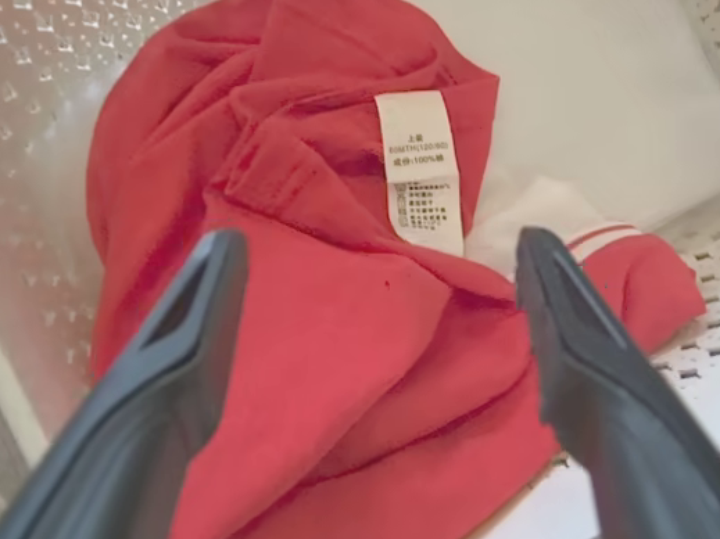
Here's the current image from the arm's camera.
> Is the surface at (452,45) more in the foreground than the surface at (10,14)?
No.
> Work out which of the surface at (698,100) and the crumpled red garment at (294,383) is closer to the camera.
The crumpled red garment at (294,383).
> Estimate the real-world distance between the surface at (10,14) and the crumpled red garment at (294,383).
13.6cm.
